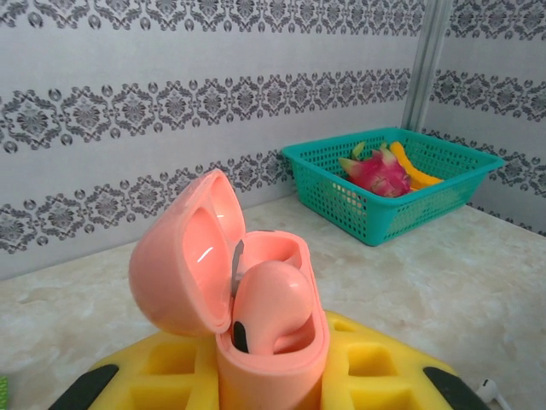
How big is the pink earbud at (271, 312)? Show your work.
Real size: about 1.7 cm
Endpoints: (263, 354), (281, 262)
Size in pixels = sqrt((281 - 263)^2 + (354 - 262)^2) = 94 px
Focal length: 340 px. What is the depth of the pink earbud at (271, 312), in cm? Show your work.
Distance from the camera = focal length * real size / size in pixels = 340 * 1.7 / 94 = 6.1 cm
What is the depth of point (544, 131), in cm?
61.3
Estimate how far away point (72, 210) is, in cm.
46.6
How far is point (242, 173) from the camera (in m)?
0.609
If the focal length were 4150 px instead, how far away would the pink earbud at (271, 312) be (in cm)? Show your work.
Distance from the camera = focal length * real size / size in pixels = 4150 * 1.7 / 94 = 75.1 cm
